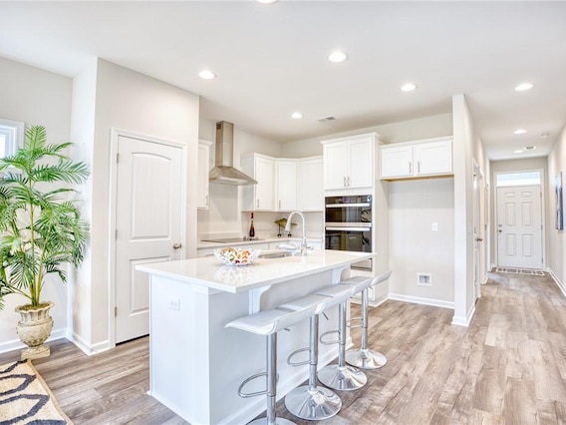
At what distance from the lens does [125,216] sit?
10.0ft

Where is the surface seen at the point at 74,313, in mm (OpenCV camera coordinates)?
(-2033, 986, 3131)

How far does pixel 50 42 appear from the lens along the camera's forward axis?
104 inches

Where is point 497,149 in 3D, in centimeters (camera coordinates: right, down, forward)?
(443, -130, 652)

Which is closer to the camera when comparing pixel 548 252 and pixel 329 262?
pixel 329 262

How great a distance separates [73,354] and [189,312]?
1.71m

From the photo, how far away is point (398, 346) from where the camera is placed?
9.91 ft

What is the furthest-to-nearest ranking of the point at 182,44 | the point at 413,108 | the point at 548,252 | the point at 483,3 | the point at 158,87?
1. the point at 548,252
2. the point at 413,108
3. the point at 158,87
4. the point at 182,44
5. the point at 483,3

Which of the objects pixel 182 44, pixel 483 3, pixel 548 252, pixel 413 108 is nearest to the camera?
pixel 483 3

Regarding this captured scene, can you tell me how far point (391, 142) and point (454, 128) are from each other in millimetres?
1147

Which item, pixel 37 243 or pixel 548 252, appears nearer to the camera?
pixel 37 243

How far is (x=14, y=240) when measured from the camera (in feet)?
8.25

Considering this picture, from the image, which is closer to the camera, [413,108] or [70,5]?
[70,5]

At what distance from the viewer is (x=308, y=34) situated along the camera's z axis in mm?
2478

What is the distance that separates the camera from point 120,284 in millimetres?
3022

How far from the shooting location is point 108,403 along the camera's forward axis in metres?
2.10

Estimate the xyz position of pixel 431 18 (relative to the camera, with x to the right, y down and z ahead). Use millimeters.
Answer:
(1063, -1382, 2260)

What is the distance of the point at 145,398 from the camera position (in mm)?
2152

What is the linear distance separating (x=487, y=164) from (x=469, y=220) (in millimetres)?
4233

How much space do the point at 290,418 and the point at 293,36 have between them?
271 centimetres

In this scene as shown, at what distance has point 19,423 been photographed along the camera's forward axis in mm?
1859

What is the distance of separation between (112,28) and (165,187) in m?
1.47

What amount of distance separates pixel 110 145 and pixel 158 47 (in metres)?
0.98
